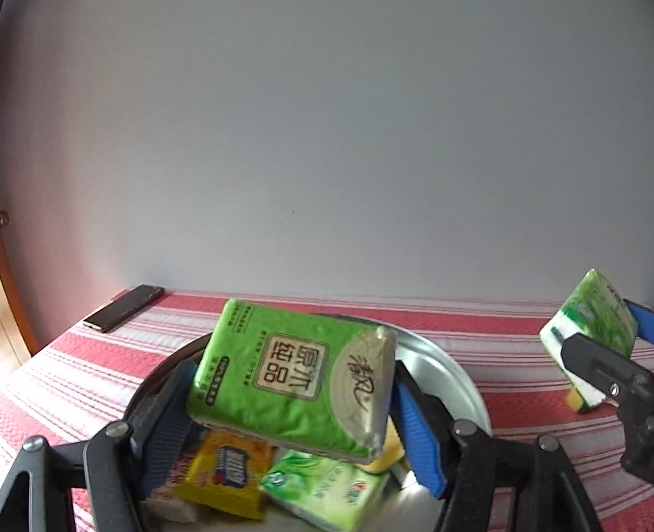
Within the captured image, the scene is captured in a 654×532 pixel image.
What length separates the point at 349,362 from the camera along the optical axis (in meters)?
0.096

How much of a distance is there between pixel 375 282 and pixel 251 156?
26.3 centimetres

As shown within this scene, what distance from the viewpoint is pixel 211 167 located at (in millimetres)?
440

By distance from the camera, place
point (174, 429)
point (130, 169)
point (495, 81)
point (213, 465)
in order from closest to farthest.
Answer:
point (174, 429) < point (213, 465) < point (495, 81) < point (130, 169)

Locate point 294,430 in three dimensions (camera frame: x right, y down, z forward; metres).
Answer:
(-0.009, 0.048, 0.081)

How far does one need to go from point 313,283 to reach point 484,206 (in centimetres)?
28.9

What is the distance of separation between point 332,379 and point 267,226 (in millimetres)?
394

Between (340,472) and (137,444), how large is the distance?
5.95 inches

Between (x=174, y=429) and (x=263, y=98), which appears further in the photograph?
(x=263, y=98)

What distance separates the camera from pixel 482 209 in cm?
41.4

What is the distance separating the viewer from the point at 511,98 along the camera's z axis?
0.349 meters

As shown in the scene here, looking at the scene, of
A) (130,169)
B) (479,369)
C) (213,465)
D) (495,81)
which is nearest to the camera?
(213,465)

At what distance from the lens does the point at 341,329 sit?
0.105 metres

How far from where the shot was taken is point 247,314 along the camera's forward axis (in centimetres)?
10.7

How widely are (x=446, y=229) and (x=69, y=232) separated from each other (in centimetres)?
73.6

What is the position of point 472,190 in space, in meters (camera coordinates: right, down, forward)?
(0.211, -0.109, 0.407)

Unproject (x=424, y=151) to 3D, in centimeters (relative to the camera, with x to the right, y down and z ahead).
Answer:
(13.7, -15.8, 39.9)

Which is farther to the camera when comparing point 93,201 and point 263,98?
point 93,201

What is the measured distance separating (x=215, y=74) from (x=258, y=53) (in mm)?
72

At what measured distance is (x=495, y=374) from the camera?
294mm

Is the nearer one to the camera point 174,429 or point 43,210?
point 174,429

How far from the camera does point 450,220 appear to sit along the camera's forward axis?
427 mm

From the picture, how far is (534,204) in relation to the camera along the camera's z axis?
398 mm
